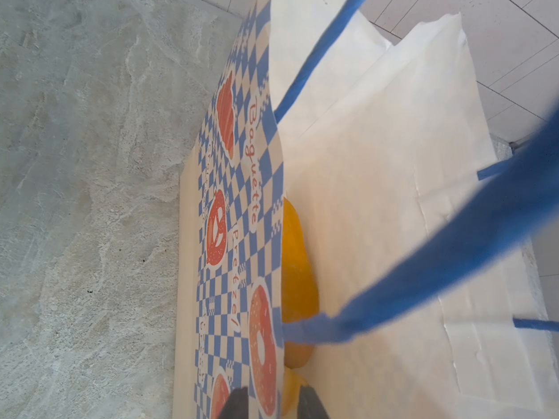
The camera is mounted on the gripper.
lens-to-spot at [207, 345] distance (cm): 18.0
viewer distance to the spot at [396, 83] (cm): 21.5
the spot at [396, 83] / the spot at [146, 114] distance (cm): 30.0
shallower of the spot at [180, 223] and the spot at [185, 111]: spot at [180, 223]
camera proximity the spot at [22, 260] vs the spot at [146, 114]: spot at [22, 260]
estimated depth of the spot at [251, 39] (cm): 13.6
